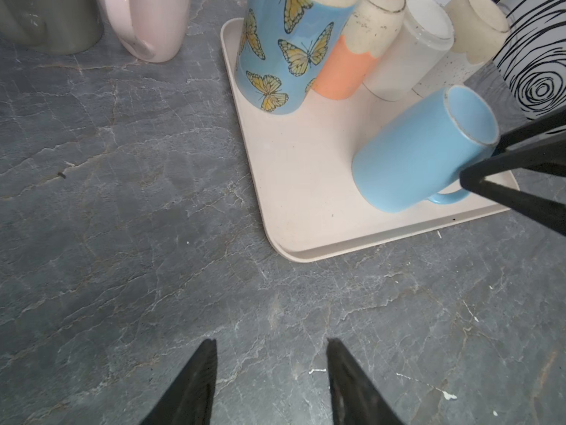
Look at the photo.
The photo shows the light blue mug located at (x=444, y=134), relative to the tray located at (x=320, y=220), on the right.
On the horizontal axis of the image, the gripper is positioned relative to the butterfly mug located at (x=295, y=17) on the left.
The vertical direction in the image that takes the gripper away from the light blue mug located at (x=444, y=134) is down.
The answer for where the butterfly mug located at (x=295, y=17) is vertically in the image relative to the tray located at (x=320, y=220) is up.
